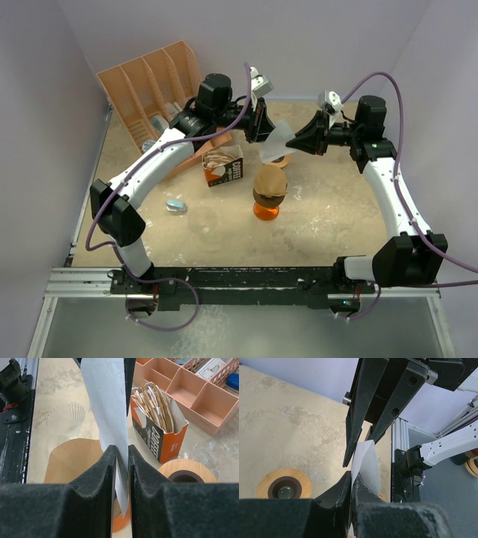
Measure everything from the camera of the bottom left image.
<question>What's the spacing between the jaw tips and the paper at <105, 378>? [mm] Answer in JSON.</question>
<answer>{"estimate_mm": 52}</answer>
